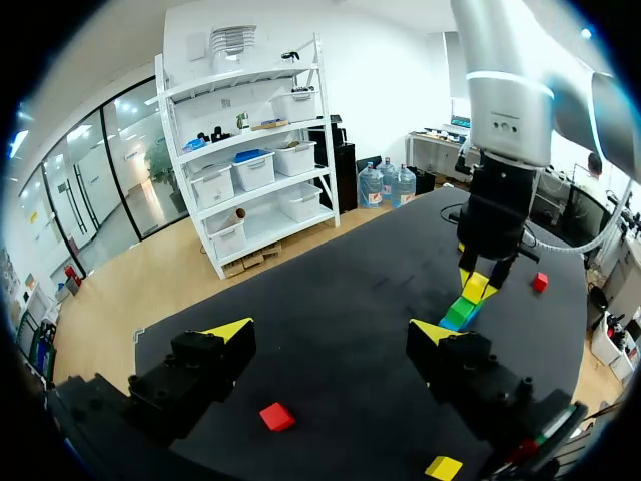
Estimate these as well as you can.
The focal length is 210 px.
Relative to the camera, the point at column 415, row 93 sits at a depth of 2.32 m.
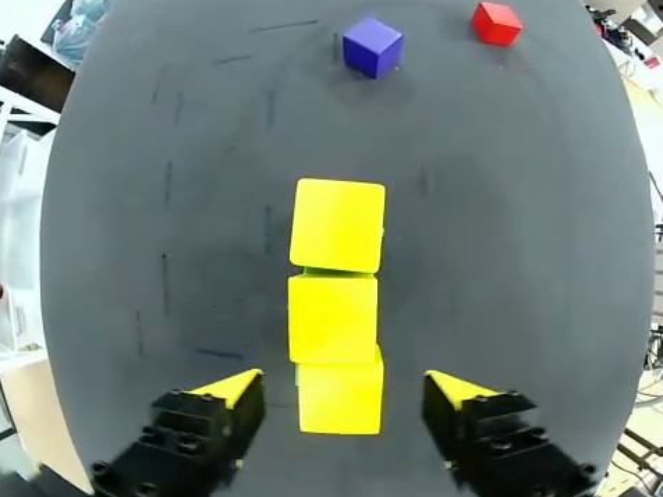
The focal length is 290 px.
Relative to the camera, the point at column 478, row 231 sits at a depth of 0.18 m.
